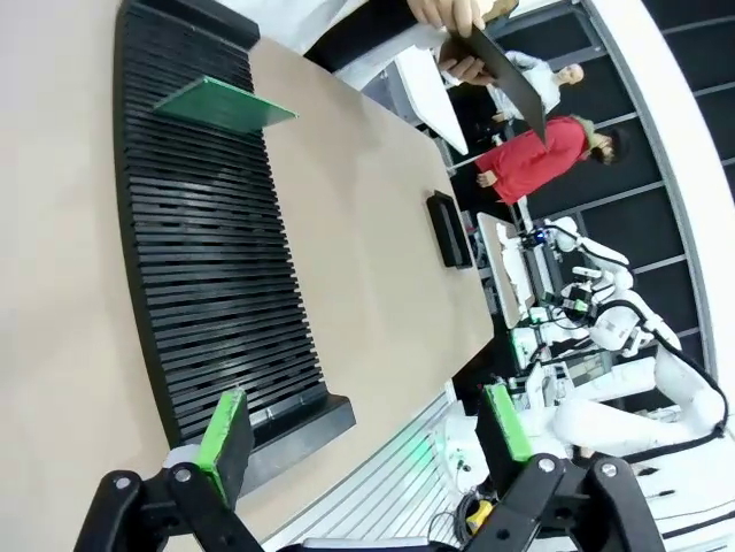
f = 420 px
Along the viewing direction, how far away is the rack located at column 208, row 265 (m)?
About 0.328 metres.
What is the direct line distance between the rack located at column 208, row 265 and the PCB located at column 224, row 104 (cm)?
About 14.1 centimetres.
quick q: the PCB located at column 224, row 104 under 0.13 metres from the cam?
No.
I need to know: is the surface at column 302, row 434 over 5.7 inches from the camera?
Yes.
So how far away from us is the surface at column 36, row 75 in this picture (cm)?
About 21.4 centimetres.
